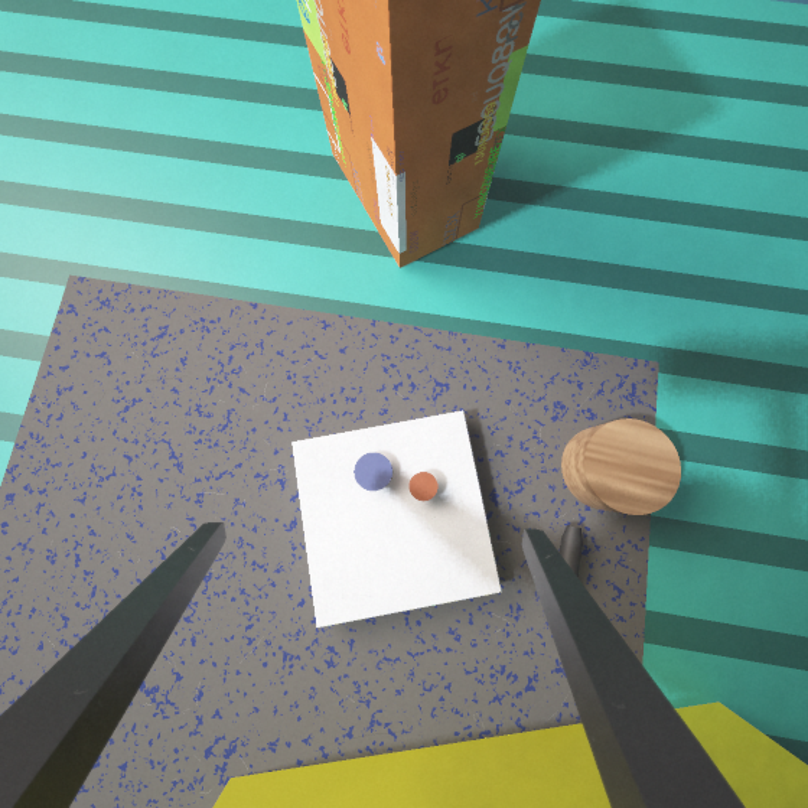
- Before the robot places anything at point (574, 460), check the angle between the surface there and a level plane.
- 90°.
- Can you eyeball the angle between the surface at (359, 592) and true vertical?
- 90°.
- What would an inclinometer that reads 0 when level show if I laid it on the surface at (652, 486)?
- 0°.
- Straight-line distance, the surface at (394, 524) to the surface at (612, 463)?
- 11 cm.
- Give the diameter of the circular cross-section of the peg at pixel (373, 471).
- 2 cm.
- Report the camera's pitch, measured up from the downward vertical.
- 10°.
